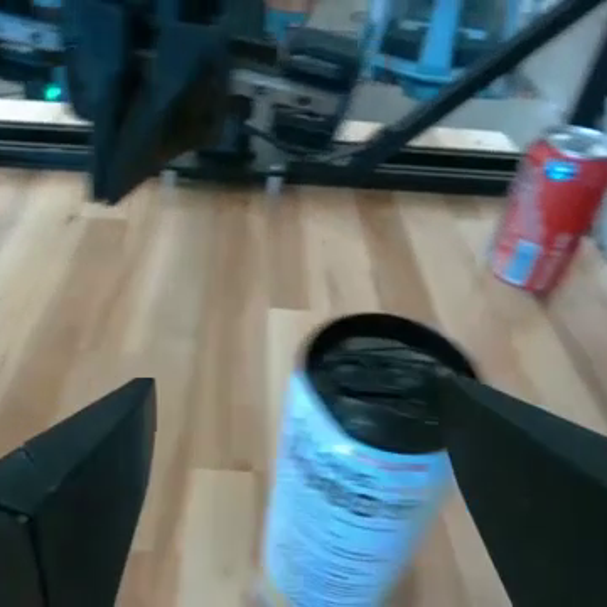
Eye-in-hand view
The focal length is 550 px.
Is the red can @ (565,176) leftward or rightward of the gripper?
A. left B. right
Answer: B
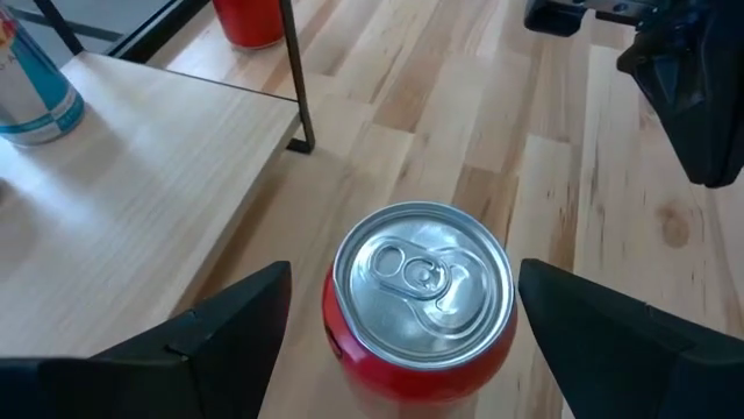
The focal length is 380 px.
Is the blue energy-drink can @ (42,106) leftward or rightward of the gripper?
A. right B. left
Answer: B
